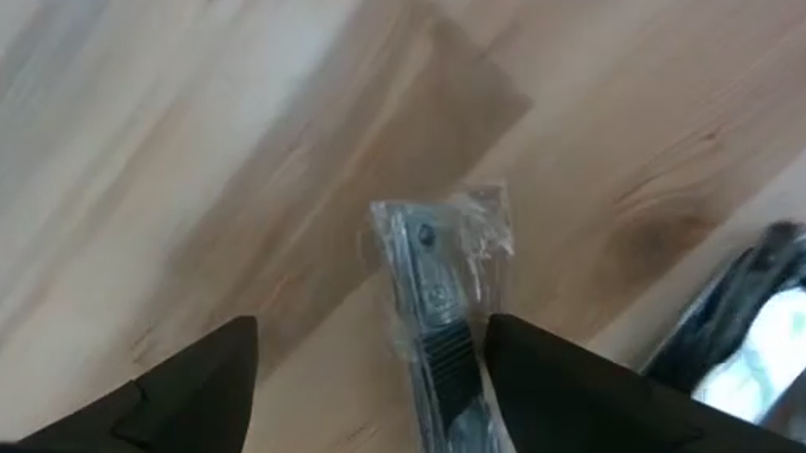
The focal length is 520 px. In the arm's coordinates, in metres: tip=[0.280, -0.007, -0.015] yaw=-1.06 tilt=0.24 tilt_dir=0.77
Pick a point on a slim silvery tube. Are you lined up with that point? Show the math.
Slim silvery tube: pixel (437, 299)
Where the gripper would land: (382, 334)
Error right in the image ≈ 0.011 m
Error up in the image ≈ 0.009 m
Image right, in the arm's axes = (cos(yaw), sin(yaw)) = (cos(-1.06), sin(-1.06)) = (0.489, -0.872)
Image up, in the arm's axes = (-sin(yaw), cos(yaw)) = (0.872, 0.489)
Move = error right · image right + error up · image up = 0.011 · (0.489, -0.872) + 0.009 · (0.872, 0.489) = (0.013, -0.005) m
Target = tip + move = (0.280, -0.007) + (0.013, -0.005) = (0.293, -0.012) m
Distance to move = √(0.013² + (-0.005)²) = 0.014 m
Lined up (within 0.02 m)? 0.014 < 0.02, so yes
